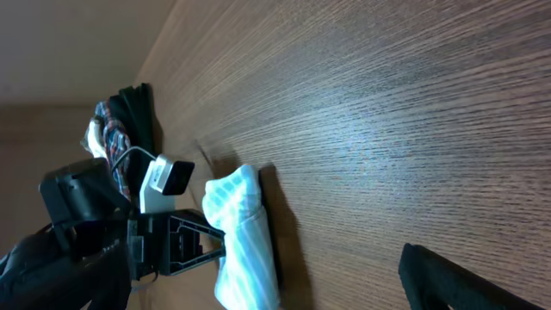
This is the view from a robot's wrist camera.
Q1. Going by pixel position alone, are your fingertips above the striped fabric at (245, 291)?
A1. Yes.

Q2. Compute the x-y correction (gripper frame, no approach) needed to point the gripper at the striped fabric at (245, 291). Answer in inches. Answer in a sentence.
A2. Aligning the claw with the striped fabric at (245, 291) in gripper coordinates takes 0.9 inches left and 5.2 inches down.

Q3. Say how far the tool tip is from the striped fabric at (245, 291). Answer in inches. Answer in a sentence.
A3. The gap between the jaw tips and the striped fabric at (245, 291) is about 6.5 inches.

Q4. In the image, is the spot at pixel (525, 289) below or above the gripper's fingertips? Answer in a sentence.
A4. The spot at pixel (525, 289) appears below the gripper's fingertips in the image.

